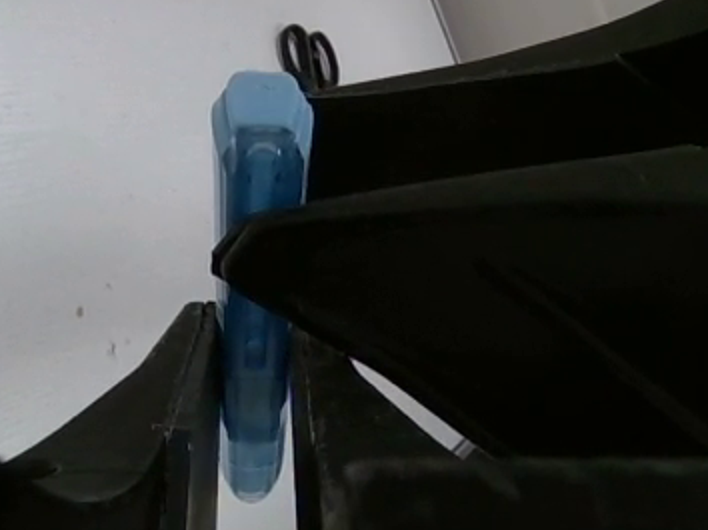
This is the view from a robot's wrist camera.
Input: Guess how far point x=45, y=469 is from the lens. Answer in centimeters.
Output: 7.1 cm
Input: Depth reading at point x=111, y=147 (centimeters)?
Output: 43.8 cm
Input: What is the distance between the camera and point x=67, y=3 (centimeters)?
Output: 43.9 cm
